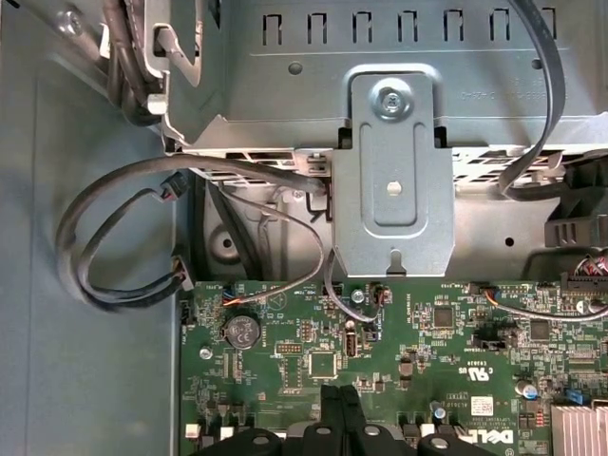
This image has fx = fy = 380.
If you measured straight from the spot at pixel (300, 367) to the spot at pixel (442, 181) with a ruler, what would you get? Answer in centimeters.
approx. 14.3 cm

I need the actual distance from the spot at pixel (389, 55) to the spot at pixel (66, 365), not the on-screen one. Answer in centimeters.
approx. 17.2 cm

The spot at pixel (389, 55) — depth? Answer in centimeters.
approx. 15.5 cm

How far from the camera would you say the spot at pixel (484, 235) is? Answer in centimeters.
approx. 24.4 cm

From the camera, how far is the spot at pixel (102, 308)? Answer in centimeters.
approx. 14.3 cm

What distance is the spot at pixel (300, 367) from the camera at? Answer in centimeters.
approx. 23.1 cm

